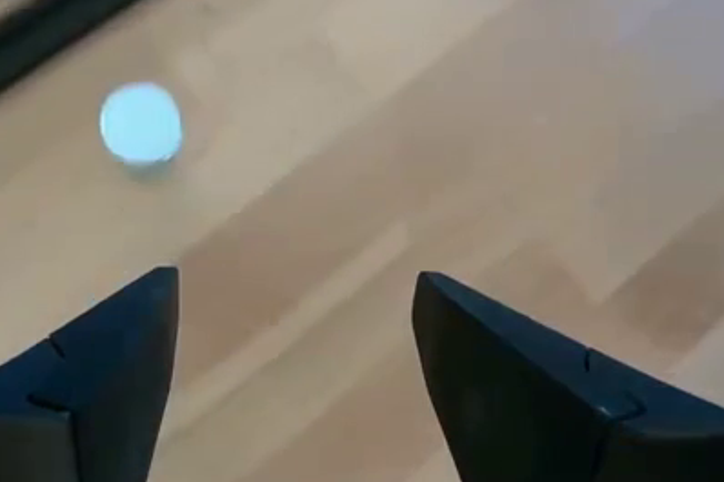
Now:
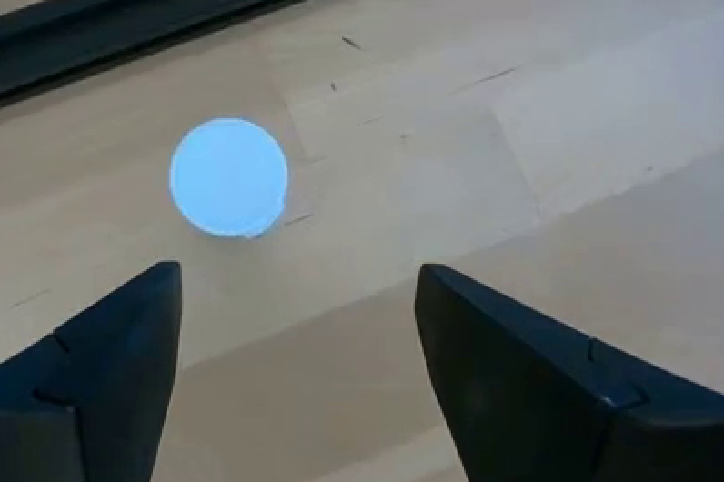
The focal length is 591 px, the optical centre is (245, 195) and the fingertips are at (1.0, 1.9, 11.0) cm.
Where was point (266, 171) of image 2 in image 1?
[166, 118]
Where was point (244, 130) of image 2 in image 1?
[146, 90]
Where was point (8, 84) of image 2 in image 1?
out of view
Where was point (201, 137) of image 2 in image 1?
[116, 103]
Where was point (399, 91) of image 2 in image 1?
[252, 34]
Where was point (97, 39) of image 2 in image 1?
[21, 52]
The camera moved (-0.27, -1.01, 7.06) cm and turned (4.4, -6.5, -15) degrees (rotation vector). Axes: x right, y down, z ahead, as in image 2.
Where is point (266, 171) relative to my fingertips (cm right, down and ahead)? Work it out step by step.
Match in image 1: (166, 118)
Lens distortion: small
With the camera's turn undone = (166, 118) rotated by (-4.4, 6.5, 15) degrees = (250, 155)
Parallax in x = 250 - 266 = -16 px
Pixels from centre = 250 - 245 = 5 px
Depth = (focal length * move right - pixels from centre * move ahead) / parallax = (591 * (-0.27) - 5 * 7.06) / (-16) = (-159.57 - 35.3) / (-16) = -194.87 / (-16) = 12.2 cm
Right of the camera = (x - centre x) * depth / focal length = (266 - 245) * 12.2 / 591 = 0.4 cm
Down from the camera = (y - centre y) * depth / focal length = (171 - 195) * 12.2 / 591 = -0.5 cm
Offset = (right, down, depth) - fingertips = (0.4, -0.5, 12.2) - (1.0, 1.9, 11.0) = (-0.6, -2.4, 1.2) cm
Is that point where the fingertips would close? no
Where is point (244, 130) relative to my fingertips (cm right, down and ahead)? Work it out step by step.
Match in image 1: (146, 90)
Lens distortion: small
With the camera's turn undone = (146, 90) rotated by (-4.4, 6.5, 15) degrees = (238, 124)
Parallax in x = 238 - 244 = -6 px, too small to triangulate
Depth ≈ 13.2 cm
Right of the camera = (x - centre x) * depth / focal length = (244 - 245) * 13.2 / 591 = 0.0 cm
Down from the camera = (y - centre y) * depth / focal length = (130 - 195) * 13.2 / 591 = -1.5 cm
Offset = (right, down, depth) - fingertips = (0.0, -1.5, 13.2) - (1.0, 1.9, 11.0) = (-1.0, -3.4, 2.2) cm
Is that point where the fingertips would close? no
